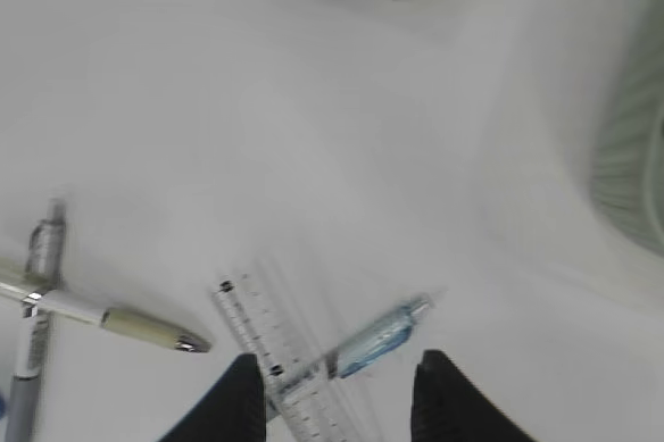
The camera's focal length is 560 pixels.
- By how much should the gripper move forward to bring its tips level with the ruler (centimeters)?
= 13.0
- How far to go forward till I'm level with the pen at (48, 235) (centimeters)?
= 17.5
- Before grasping the ruler, what lateral and vertical alignment move is needed (centimeters)?
= 1.3 left, 11.1 down
- By how much, and which way, is the pen at (48, 235) off to the side of the gripper (centimeters)?
= 14.6 left
